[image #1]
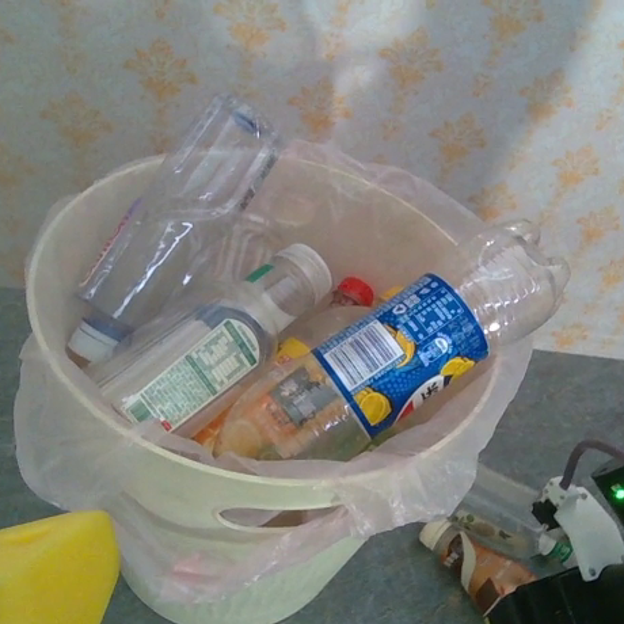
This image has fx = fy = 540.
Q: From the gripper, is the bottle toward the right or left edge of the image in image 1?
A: Right
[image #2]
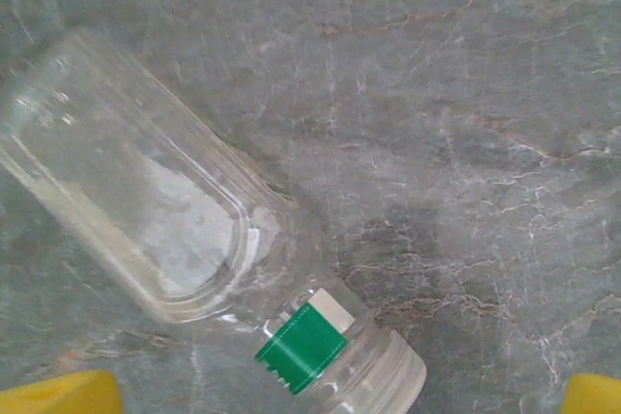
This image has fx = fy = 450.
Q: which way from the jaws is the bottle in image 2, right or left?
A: Left
